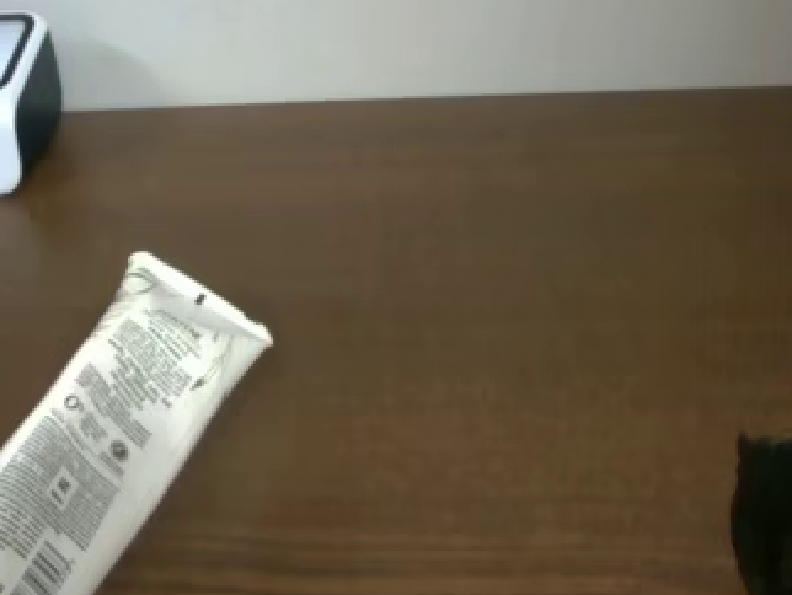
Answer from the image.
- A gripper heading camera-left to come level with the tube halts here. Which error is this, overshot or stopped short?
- stopped short
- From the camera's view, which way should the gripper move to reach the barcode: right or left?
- left
